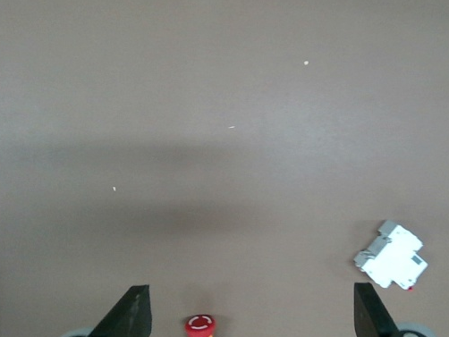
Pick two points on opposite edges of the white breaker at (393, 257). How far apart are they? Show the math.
Real size ~ 7.2 cm
Edges: (373, 241), (418, 277)
Apparent size = sqrt((418 - 373)**2 + (277 - 241)**2) = 58 px
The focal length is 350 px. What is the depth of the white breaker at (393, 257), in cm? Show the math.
Depth = focal length * real size / apparent size = 350 * 7.2 / 58 = 43.4 cm
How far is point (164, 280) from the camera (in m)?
0.449
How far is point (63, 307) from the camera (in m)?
0.439
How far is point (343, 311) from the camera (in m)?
0.474
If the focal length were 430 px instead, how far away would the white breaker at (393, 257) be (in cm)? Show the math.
Depth = focal length * real size / apparent size = 430 * 7.2 / 58 = 53.4 cm
